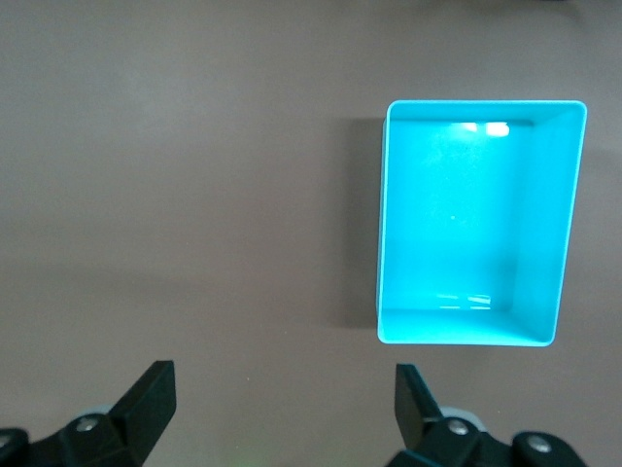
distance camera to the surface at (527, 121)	0.542 m
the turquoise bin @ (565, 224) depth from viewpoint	0.477 m
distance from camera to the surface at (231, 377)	0.650 m
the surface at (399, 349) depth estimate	0.626 m
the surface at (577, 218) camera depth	0.573 m
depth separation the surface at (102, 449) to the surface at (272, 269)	0.514 m
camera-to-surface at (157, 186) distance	0.592 m
